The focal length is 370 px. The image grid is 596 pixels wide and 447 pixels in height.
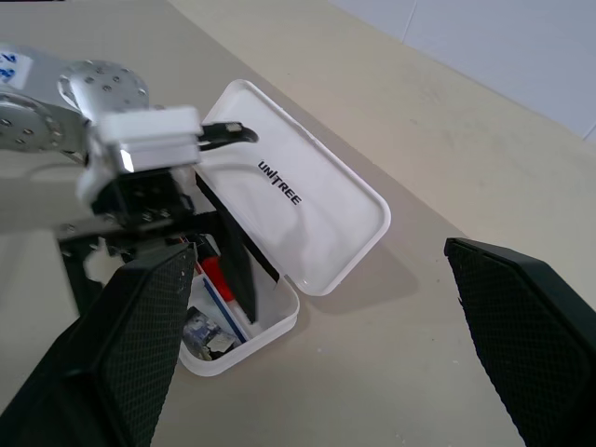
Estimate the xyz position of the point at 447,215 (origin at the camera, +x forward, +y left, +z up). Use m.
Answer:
(0.383, -0.162, 0.007)

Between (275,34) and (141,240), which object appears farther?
(275,34)

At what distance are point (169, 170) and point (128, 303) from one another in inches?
5.84

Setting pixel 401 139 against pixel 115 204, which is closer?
pixel 115 204

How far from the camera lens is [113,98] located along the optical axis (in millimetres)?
232

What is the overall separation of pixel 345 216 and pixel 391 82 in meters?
0.436

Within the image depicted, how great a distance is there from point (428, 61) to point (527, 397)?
0.746m

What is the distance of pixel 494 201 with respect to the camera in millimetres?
412

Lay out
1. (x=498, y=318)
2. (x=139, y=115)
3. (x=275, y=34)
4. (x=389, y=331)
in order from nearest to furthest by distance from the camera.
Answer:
1. (x=498, y=318)
2. (x=139, y=115)
3. (x=389, y=331)
4. (x=275, y=34)

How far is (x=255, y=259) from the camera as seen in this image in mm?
288

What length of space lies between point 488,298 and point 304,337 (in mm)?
193

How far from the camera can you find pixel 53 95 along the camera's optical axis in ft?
0.727

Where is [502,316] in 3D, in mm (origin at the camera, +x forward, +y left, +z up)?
(76, -44, -20)

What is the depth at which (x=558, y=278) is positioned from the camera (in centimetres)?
7.0

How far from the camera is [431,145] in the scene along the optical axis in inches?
18.90

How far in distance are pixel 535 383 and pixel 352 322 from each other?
0.699 feet

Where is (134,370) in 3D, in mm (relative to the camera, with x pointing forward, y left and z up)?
(65, 28, -26)

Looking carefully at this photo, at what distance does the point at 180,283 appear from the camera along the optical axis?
0.091 m

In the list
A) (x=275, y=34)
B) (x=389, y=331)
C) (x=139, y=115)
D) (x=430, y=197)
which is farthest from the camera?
(x=275, y=34)

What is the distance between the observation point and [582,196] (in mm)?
448

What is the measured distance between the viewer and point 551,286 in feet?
0.222

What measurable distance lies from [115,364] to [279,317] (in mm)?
206

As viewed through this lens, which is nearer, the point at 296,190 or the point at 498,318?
the point at 498,318
